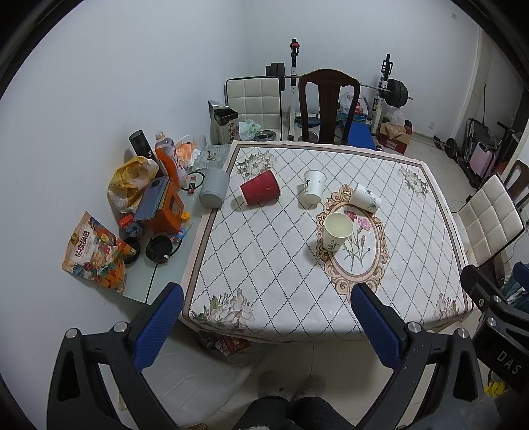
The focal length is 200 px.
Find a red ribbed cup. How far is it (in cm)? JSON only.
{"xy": [260, 193], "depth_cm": 58.5}
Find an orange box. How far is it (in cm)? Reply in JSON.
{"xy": [165, 212], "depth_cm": 51.4}
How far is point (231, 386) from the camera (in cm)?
49.4
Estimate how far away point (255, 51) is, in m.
1.651
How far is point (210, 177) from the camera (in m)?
0.602
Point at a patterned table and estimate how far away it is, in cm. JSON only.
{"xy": [264, 271], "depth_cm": 50.5}
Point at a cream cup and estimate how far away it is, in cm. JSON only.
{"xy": [337, 231], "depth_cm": 46.1}
